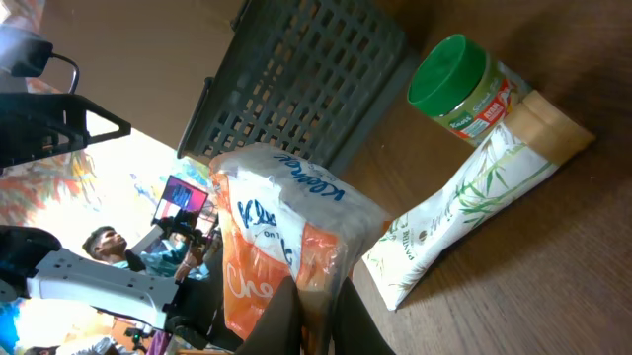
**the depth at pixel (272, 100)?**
Somewhere near 21.1 inches.

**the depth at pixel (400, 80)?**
Somewhere near 21.6 inches.

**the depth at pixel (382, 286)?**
Somewhere near 12.0 inches.

